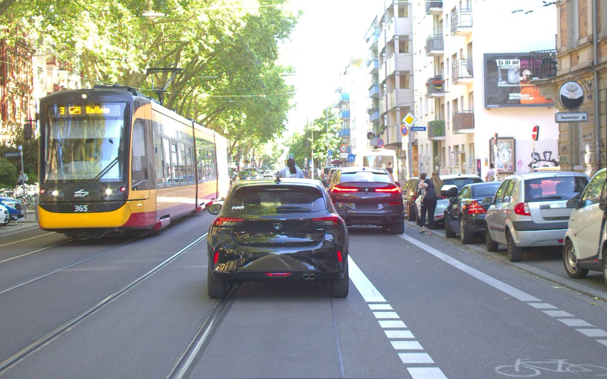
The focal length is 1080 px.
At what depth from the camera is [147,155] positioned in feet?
81.2

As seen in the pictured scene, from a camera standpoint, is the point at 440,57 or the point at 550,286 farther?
the point at 440,57

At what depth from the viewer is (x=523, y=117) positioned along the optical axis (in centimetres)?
5577

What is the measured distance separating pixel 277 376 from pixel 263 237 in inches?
172

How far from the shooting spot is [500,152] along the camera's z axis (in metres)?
55.7

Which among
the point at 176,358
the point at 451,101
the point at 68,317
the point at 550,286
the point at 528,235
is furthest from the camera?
the point at 451,101

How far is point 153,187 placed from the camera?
24702 millimetres

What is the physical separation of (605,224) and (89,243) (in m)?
13.5

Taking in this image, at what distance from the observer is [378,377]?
27.0ft

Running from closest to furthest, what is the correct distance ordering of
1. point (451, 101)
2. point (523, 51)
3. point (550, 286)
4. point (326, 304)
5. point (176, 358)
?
1. point (176, 358)
2. point (326, 304)
3. point (550, 286)
4. point (523, 51)
5. point (451, 101)

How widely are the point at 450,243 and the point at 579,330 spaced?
43.7 ft

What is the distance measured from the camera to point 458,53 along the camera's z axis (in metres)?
66.5

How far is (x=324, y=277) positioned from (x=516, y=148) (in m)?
44.6

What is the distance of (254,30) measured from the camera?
6108 centimetres

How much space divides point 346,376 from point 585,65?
3083 cm

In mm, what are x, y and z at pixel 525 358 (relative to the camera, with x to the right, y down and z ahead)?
(1860, 1429, 9007)

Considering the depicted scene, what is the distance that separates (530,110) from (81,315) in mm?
46567

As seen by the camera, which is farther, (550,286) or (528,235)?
(528,235)

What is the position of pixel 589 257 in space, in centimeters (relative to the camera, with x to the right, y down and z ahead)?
(392, 98, 1474)

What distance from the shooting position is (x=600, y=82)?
3494 centimetres

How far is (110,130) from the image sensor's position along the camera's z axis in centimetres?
2441

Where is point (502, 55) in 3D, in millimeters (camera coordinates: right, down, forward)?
(10274, -6601, 55317)

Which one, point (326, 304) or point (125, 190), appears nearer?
point (326, 304)
